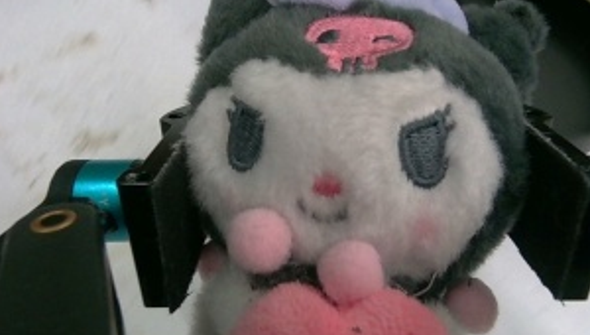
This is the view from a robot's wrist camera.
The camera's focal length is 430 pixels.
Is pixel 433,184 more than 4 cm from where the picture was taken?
yes

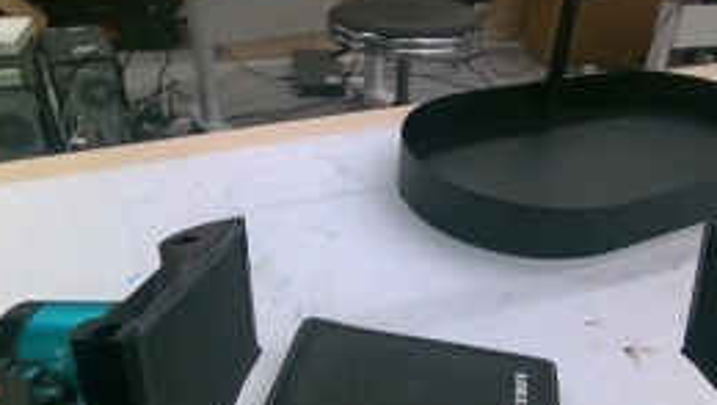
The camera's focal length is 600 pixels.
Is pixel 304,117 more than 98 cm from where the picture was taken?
yes

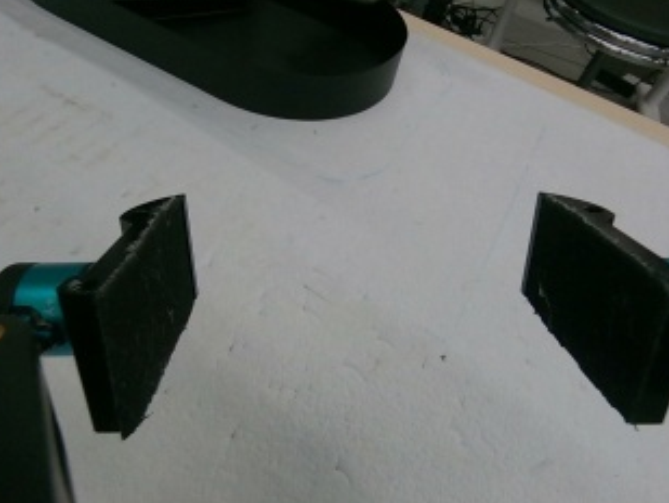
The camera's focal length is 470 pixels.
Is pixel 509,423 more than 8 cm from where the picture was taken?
yes

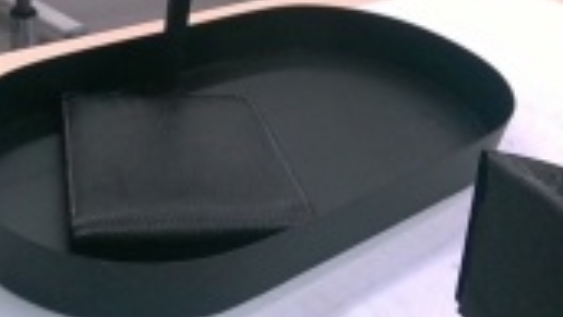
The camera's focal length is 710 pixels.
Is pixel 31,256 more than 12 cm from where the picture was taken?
yes

